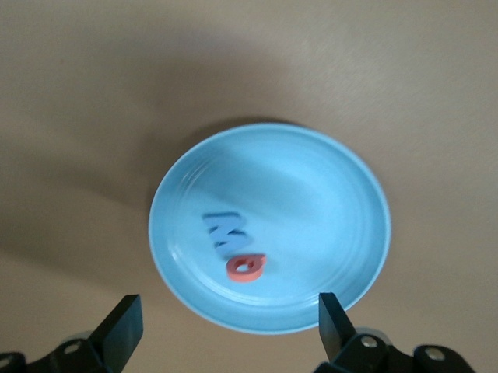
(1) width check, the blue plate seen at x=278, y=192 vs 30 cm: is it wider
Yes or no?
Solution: no
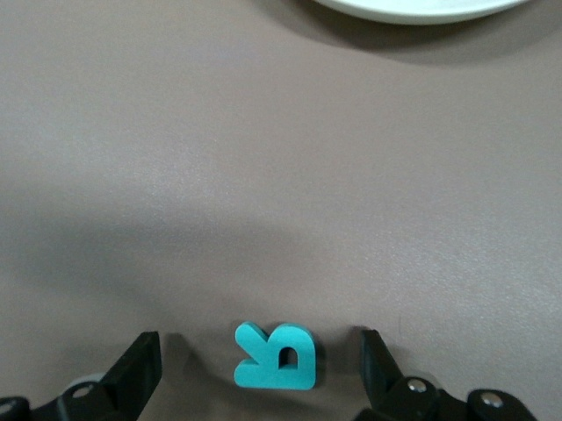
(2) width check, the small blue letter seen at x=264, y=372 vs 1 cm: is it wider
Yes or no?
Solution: yes
